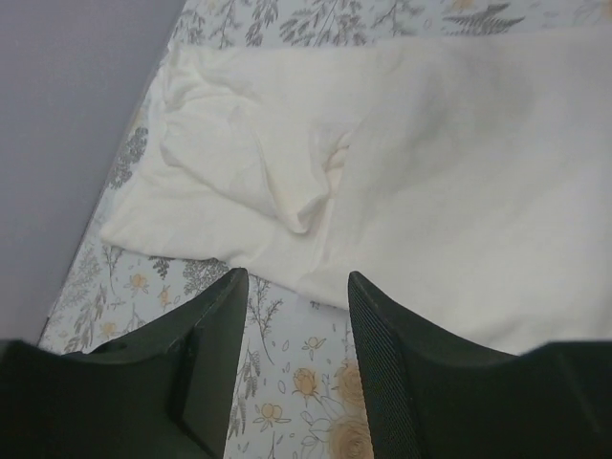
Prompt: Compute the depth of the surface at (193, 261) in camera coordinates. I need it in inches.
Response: 14.2 inches.

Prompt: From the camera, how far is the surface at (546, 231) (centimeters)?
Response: 23.5 centimeters.

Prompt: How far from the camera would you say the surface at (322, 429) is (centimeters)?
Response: 26.8 centimeters.

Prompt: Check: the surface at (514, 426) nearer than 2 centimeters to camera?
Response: No.

